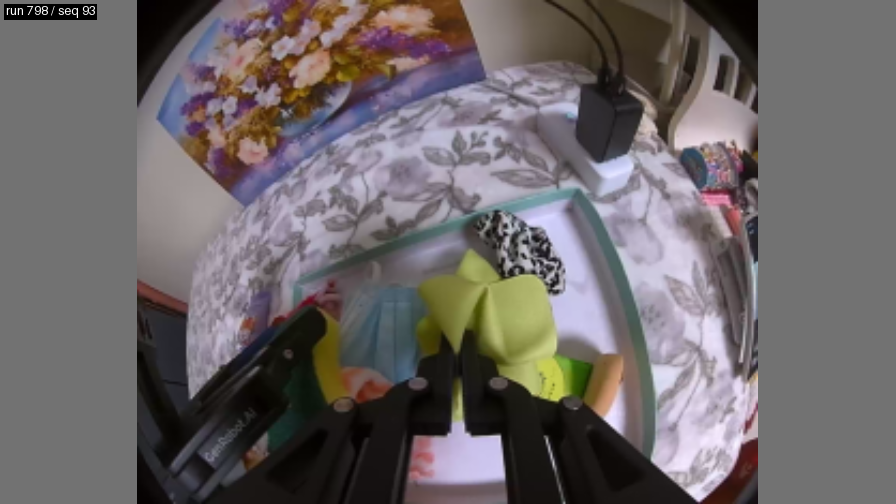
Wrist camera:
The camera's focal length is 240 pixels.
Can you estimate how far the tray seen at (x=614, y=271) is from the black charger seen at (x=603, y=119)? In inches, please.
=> Around 4.7 inches.
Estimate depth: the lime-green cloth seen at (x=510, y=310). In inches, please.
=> Close to 4.8 inches.
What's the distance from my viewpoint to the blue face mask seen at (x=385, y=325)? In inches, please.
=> About 6.4 inches.
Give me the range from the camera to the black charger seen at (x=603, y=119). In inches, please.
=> 5.0 inches or so.
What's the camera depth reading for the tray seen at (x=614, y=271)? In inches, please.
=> 5.9 inches from the camera.
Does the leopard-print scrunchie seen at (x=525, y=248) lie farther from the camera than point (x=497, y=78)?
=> No
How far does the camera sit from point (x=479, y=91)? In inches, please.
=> About 11.1 inches from the camera.
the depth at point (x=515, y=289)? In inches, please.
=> Somewhere near 5.0 inches.
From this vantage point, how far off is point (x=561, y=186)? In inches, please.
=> Roughly 8.0 inches.
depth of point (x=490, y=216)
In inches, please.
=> It's roughly 5.9 inches from the lens.
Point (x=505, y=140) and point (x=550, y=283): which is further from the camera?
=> Farther: point (x=505, y=140)
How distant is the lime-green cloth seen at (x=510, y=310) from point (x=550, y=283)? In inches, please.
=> They're about 1.5 inches apart.
